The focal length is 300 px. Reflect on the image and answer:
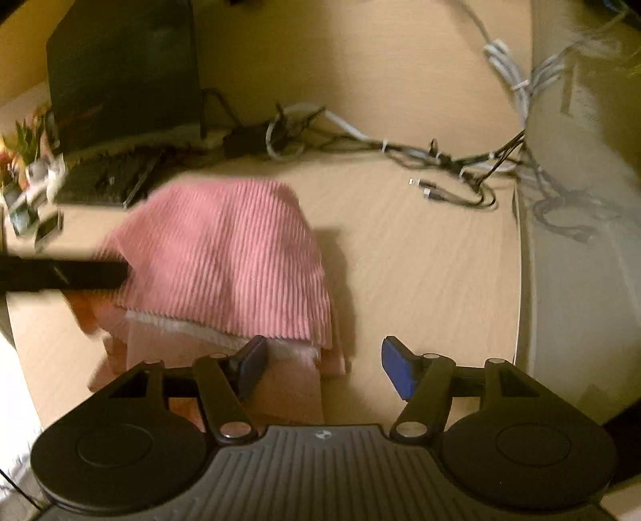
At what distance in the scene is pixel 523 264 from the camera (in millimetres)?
246

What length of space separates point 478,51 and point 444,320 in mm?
353

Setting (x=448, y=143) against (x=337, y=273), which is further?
(x=448, y=143)

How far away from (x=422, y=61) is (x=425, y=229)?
0.25m

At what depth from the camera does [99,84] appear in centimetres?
35.2

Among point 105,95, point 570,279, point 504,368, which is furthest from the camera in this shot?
point 105,95

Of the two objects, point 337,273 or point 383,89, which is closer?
point 337,273

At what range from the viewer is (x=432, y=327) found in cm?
21.7

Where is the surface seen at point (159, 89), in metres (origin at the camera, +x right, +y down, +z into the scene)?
(-0.227, -0.251, 0.309)

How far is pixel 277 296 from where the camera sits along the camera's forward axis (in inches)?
5.80

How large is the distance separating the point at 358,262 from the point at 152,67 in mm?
382

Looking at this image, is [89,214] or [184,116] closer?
[184,116]

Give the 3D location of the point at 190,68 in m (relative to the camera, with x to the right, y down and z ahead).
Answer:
(-0.161, -0.245, 0.271)

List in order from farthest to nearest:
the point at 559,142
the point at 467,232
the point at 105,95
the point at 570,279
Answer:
the point at 105,95, the point at 467,232, the point at 559,142, the point at 570,279

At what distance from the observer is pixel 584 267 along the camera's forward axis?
0.408ft

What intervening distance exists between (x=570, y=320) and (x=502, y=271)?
131mm

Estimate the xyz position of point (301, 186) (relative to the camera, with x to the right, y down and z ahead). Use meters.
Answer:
(-0.031, -0.113, 0.382)

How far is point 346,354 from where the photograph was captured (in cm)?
20.9

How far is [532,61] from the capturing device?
224mm

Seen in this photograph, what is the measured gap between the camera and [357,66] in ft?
1.21

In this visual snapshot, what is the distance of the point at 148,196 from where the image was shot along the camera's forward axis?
1.403ft

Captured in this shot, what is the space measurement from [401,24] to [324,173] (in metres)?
0.25

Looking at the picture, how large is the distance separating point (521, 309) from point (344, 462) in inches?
9.00
